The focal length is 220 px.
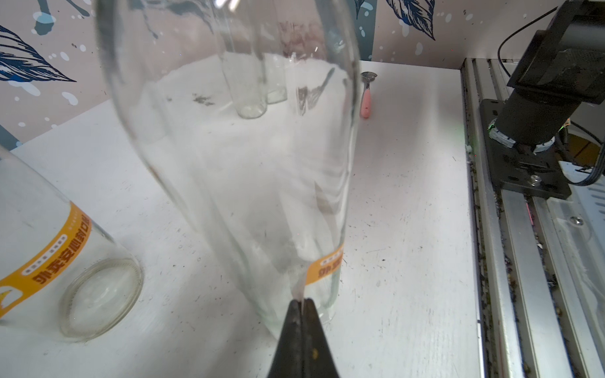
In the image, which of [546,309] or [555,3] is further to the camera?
[555,3]

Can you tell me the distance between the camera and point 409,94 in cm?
43.1

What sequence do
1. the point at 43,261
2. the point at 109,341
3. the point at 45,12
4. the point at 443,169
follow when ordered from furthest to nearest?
the point at 45,12, the point at 443,169, the point at 109,341, the point at 43,261

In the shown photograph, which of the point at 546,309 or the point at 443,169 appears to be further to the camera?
the point at 443,169

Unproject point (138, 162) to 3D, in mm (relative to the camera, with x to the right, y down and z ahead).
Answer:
(-255, -39, 343)

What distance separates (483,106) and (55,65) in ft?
2.64

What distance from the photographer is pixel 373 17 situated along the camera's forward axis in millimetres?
536

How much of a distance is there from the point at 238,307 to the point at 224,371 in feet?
0.14

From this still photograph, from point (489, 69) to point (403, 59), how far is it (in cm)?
18.7

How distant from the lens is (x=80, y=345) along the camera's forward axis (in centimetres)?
18.8

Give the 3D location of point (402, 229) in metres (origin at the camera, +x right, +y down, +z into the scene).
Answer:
(0.108, 0.040, 0.244)

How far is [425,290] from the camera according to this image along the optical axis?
0.669ft

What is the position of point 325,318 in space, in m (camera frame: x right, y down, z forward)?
(0.019, 0.102, 0.192)

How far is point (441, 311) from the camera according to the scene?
193mm

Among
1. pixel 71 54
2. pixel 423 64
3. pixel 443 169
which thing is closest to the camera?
pixel 443 169

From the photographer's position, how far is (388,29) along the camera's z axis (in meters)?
0.54

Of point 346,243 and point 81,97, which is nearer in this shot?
point 346,243

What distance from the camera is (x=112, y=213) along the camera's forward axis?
0.28m

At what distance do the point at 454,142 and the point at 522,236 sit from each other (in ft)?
0.49

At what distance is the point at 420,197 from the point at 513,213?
0.10m

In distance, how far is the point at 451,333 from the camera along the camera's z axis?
182 mm

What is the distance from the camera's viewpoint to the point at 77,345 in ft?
0.62

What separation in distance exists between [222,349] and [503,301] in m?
0.24
